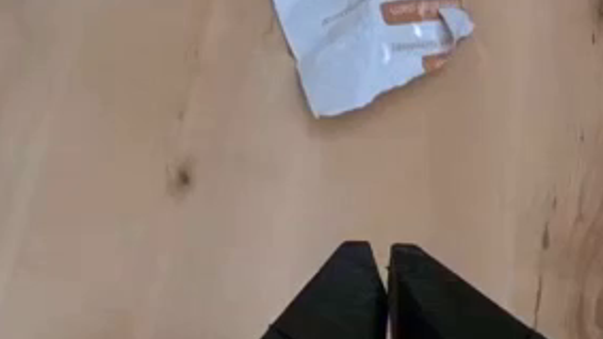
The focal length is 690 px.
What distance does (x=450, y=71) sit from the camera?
0.933 feet

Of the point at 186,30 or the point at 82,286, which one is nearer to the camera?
the point at 82,286

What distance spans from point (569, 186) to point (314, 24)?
12.2 cm

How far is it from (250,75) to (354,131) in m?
0.046

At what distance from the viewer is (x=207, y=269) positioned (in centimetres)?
24.4

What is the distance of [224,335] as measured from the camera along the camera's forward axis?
9.38 inches

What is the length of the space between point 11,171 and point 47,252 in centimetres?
3.2

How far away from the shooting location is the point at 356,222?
0.258 metres

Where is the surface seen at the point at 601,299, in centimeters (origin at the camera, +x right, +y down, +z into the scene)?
(11.7, 5.1, 26.4)

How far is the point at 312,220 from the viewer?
0.255 m

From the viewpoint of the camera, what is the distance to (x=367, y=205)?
261 mm

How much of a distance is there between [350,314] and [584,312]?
0.212 metres

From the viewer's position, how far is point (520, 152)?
278 millimetres

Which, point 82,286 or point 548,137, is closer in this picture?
point 82,286

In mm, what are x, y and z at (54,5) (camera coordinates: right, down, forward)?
(-94, -63, 265)

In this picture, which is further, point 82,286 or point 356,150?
point 356,150

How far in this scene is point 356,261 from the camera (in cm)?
10.0

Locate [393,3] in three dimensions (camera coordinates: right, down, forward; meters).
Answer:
(0.036, -0.066, 0.272)

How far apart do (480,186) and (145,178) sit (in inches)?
5.04

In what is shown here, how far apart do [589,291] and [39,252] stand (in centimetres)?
20.3

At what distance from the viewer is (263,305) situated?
243 mm
